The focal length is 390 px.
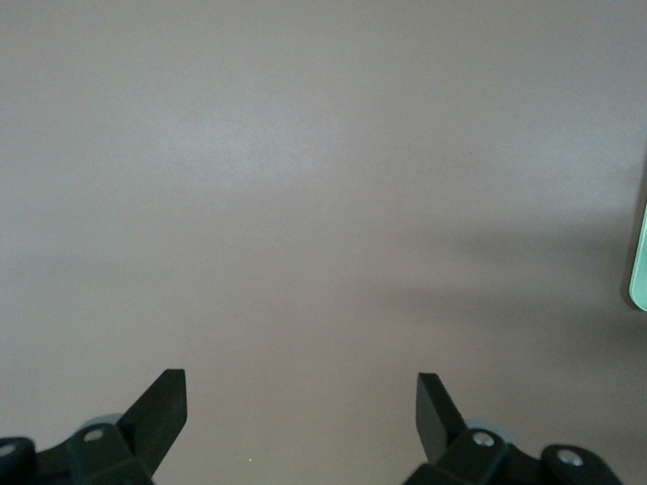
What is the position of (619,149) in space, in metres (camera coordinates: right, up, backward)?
(0.394, 0.132, -0.523)

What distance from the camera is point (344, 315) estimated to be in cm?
59.5

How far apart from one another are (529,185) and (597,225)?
11.1 cm

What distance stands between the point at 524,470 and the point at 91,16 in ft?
2.389

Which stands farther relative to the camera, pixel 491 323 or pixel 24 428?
pixel 24 428

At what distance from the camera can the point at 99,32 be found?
570 mm

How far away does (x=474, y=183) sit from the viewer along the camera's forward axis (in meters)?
0.548

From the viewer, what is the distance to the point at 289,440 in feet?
2.083

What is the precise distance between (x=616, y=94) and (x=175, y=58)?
608 millimetres

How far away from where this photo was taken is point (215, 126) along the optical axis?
0.572 meters

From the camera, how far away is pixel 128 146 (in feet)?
1.936

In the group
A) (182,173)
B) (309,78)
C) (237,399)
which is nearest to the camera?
(309,78)

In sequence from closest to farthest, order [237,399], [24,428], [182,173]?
[182,173], [237,399], [24,428]

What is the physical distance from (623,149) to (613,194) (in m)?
0.061

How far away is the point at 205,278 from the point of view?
0.609 m

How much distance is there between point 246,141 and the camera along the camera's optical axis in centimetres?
57.1

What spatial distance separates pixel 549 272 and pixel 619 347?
0.151m

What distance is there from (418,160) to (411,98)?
0.277ft

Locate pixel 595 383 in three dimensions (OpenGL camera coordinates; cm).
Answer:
(39.6, -20.1, -57.1)

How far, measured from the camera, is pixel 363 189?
0.565 metres

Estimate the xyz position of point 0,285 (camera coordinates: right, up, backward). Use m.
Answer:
(-0.542, -0.064, -0.646)

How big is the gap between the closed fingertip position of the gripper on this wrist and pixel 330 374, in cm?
46.7

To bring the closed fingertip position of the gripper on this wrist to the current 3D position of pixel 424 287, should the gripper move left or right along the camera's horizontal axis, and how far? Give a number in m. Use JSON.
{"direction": "right", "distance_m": 0.154}

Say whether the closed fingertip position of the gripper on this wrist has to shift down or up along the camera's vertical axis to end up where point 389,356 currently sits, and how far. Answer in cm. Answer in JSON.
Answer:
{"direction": "down", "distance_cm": 10.4}

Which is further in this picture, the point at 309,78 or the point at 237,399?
the point at 237,399

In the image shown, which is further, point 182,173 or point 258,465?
point 258,465

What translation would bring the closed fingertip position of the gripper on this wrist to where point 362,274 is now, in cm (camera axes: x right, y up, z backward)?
(6.3, 2.1, -41.8)
